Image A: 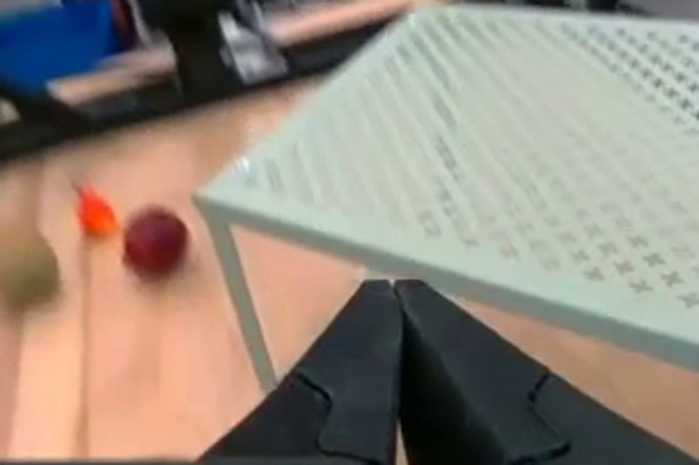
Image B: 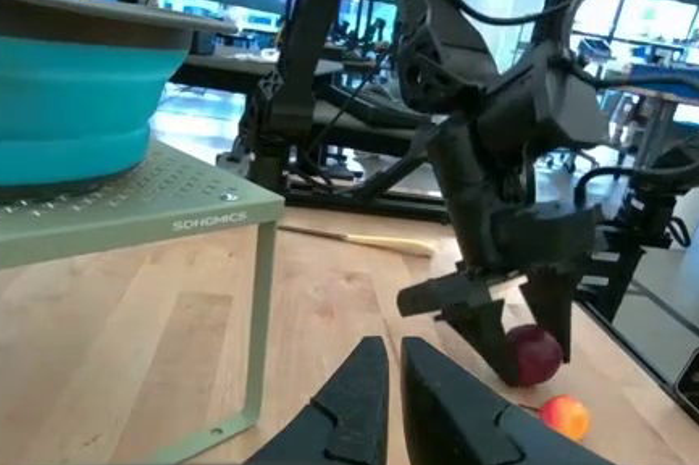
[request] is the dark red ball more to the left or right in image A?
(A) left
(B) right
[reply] A
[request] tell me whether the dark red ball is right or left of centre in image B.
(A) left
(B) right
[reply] B
